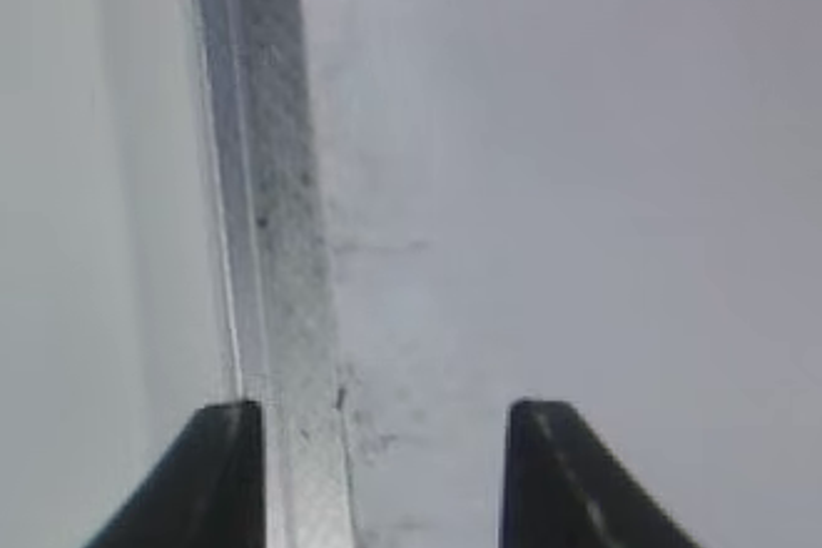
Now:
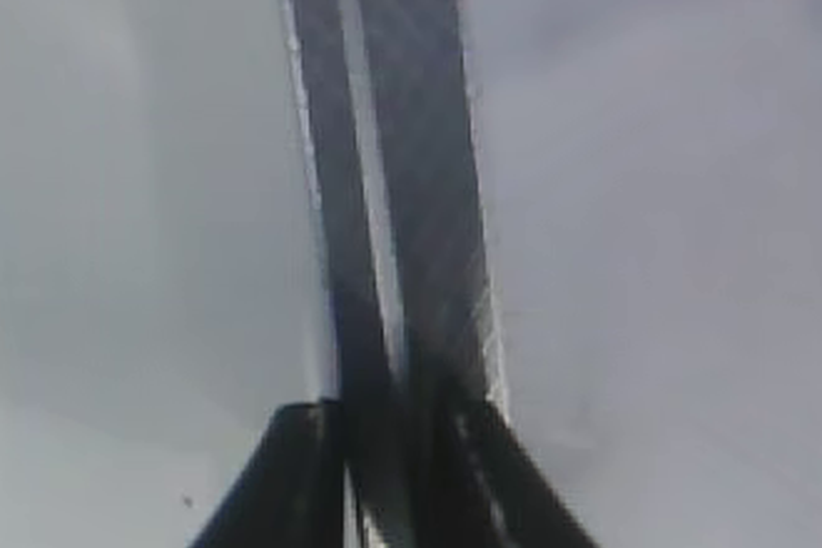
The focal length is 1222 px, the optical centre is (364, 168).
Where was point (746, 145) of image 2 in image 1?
out of view
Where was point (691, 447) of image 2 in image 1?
[437, 96]
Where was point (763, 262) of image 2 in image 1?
out of view
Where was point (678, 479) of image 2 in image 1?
[429, 118]
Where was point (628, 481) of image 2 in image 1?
[396, 118]
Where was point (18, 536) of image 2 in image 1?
out of view
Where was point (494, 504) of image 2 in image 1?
on the gripper
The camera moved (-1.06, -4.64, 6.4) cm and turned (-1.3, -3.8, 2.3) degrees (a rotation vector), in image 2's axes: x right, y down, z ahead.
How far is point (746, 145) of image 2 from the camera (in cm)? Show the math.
Same point in image 1: out of view, so can't triangulate
Depth by eye ~ 12.4 cm
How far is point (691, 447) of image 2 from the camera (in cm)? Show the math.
Same point in image 1: (437, 96)
Lens distortion: small
Corrected for the turn = (437, 96) rotated by (1.3, 3.8, -2.3) degrees = (515, 63)
Shift in y = 63 - 447 = -384 px
Pixels from centre = 63 - 168 = -105 px
Depth = (focal length * move down - pixels from centre * move ahead) / shift = (1222 * (-4.64) - (-105) * 6.4) / (-384) = (-5670.08 - (-672)) / (-384) = -4998.08 / (-384) = 13.0 cm
